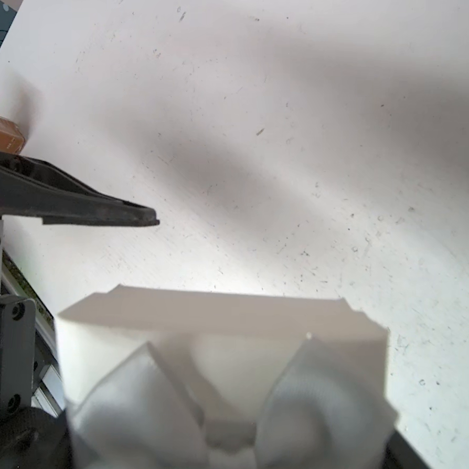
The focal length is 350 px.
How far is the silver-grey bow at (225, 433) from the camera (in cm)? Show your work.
Actual span ≈ 6.5 cm
Edge pixels: (74, 437), (392, 429)
Span in the image = √((392 - 74)² + (437 - 429)²) = 318 px
Distance = focal length · actual span / span in the image = 350 · 6.5 / 318 = 7.2 cm
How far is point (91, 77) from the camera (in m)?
0.43
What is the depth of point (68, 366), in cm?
8.0
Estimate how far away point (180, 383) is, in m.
0.07
